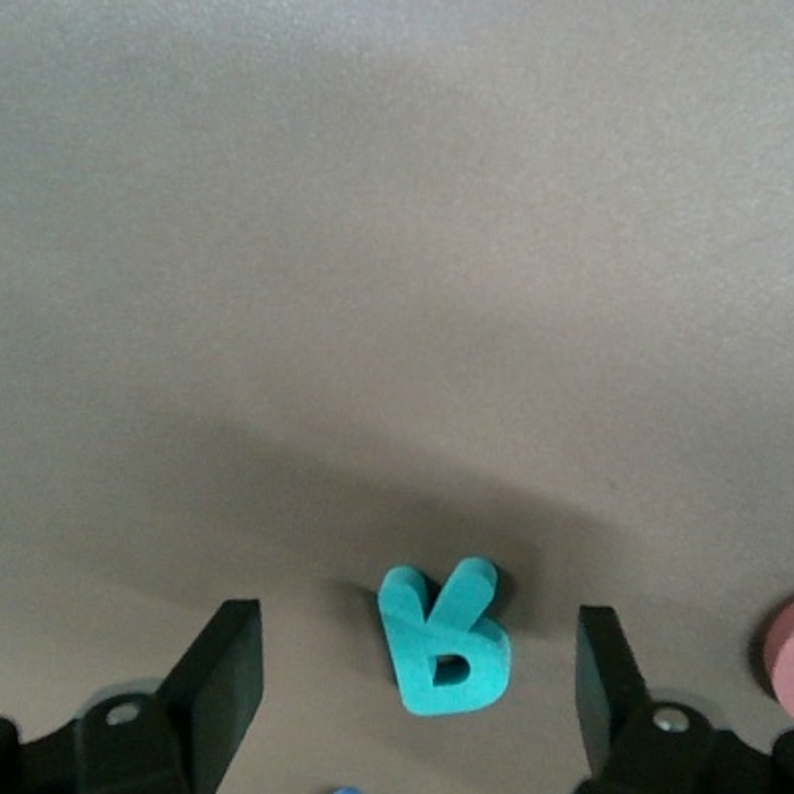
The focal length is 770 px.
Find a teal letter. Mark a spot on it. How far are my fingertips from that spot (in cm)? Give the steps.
Where the fingertips would meet: pixel (418, 660), depth: about 16.4 cm
Teal letter: pixel (445, 636), depth: about 16.5 cm
Ahead = object depth - fingertip depth = 16.5 - 16.4 = 0.1 cm
Right of the fingertips: about 0.6 cm
Down from the fingertips: about -0.5 cm
Distance = sqrt(ahead^2 + right^2 + down^2) = sqrt(0.1^2 + 0.6^2 + (-0.5)^2) = 0.8 cm
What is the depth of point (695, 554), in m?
0.165
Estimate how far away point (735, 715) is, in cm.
17.4
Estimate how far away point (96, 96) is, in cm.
15.0
